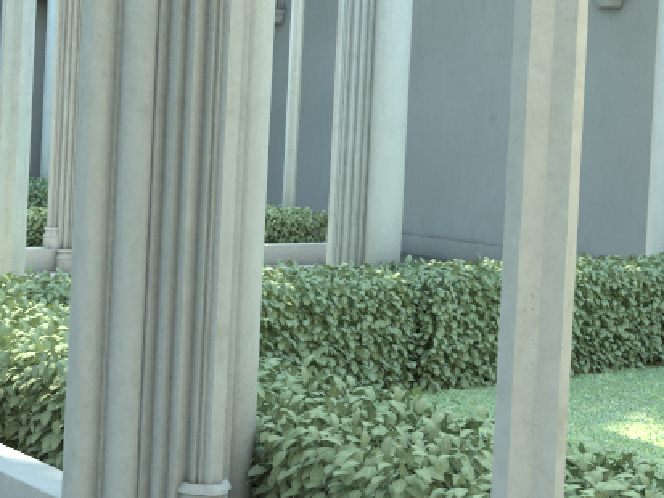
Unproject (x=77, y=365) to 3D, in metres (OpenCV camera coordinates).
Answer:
(-0.78, 0.36, 4.48)

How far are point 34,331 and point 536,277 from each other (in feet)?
12.5

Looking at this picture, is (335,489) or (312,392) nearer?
(335,489)

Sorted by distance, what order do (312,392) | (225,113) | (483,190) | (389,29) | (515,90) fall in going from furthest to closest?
(483,190), (389,29), (312,392), (225,113), (515,90)

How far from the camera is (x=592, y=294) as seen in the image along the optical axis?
36.7ft

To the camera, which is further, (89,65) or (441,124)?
(441,124)

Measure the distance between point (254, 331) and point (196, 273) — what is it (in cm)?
42

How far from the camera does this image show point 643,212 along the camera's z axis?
19080 mm

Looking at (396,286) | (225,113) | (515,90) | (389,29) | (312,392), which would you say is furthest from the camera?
(389,29)

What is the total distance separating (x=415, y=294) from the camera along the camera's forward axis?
10.2 m

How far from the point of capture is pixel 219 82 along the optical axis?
4344 millimetres

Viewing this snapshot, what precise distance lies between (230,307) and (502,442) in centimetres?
135

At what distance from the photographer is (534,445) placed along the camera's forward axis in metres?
3.31

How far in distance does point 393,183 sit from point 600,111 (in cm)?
953

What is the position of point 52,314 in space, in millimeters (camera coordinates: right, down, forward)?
(-1366, 314, 7121)

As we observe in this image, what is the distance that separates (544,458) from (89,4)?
2.06m

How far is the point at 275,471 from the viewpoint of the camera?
15.4 ft

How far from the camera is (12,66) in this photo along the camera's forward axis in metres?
9.18

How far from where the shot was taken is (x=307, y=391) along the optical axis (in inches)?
226

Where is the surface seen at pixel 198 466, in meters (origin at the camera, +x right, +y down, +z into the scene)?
(-0.40, 0.66, 4.44)

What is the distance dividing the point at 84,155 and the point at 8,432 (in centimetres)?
229

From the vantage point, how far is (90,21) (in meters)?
4.39

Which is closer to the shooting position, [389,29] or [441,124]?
[389,29]
